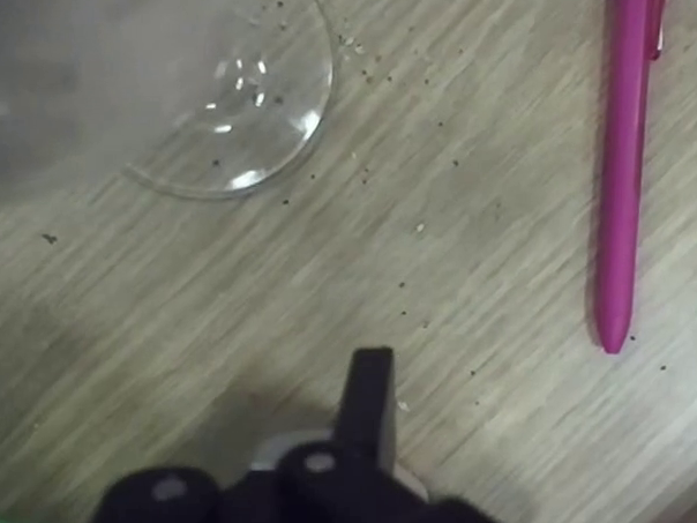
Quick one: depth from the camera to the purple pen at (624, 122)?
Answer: 247 mm
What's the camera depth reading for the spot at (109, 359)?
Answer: 270 mm
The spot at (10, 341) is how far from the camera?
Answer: 268 mm
